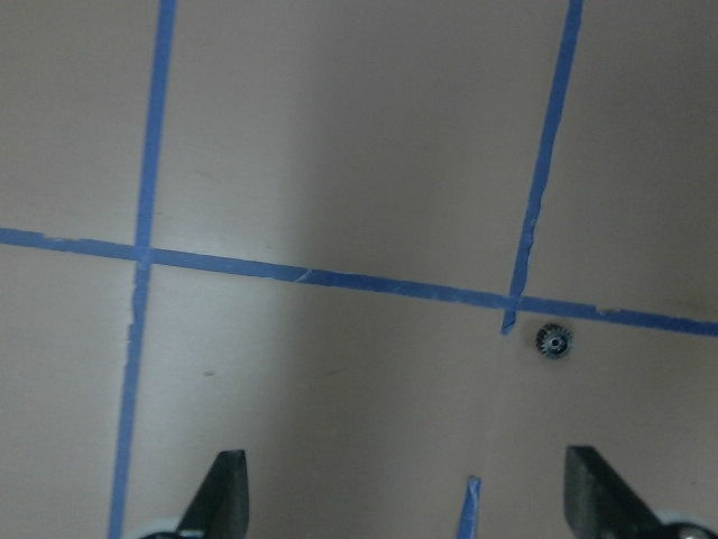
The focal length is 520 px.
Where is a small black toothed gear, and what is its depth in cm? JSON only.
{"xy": [554, 339], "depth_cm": 34.0}
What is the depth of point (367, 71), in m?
0.32
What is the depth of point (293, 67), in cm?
31.7
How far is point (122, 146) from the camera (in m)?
0.32
